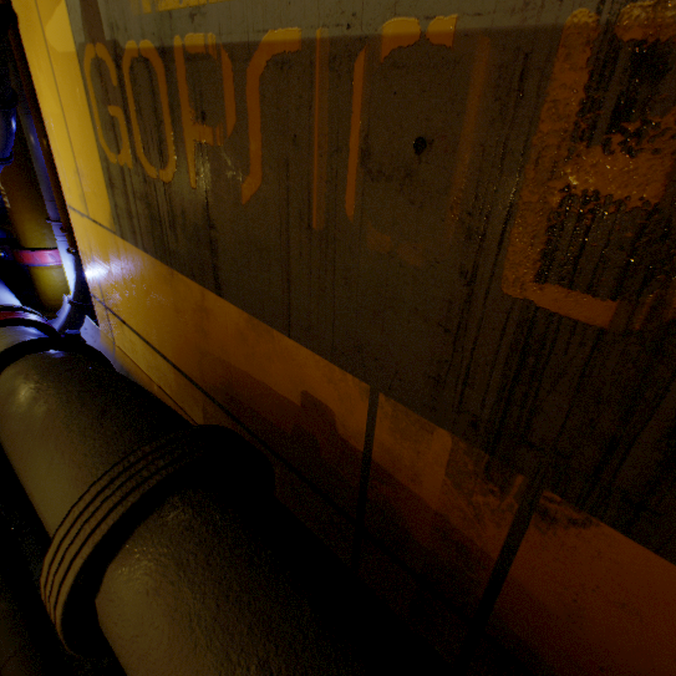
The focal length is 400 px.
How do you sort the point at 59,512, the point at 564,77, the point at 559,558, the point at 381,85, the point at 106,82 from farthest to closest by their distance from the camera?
1. the point at 106,82
2. the point at 59,512
3. the point at 559,558
4. the point at 381,85
5. the point at 564,77

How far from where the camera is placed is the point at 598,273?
42.6 inches

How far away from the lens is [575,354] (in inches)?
47.4

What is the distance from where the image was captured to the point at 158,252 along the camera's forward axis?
3152mm

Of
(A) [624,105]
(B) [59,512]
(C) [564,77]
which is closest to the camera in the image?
(A) [624,105]

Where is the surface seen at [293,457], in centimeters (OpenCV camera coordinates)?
(-29, 80, 275)

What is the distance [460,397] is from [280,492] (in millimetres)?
1987

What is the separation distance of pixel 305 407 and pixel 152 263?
1.90 metres

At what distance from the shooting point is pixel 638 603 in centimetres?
135

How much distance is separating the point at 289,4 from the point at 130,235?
8.38 ft

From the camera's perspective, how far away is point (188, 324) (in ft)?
10.6

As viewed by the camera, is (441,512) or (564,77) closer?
(564,77)

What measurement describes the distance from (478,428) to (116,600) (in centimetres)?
144

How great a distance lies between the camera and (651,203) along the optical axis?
95cm

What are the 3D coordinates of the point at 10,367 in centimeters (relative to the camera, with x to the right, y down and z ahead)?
(-235, 21, 299)

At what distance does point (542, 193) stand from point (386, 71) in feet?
2.23

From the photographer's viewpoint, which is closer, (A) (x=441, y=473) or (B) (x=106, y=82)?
(A) (x=441, y=473)

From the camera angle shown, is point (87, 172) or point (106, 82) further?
point (87, 172)

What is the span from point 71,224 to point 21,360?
8.48ft

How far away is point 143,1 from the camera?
7.06ft

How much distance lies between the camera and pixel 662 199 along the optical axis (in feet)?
3.05

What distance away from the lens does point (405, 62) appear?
126 cm

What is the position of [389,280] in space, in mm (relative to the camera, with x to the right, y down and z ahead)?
(215, -239, 1626)
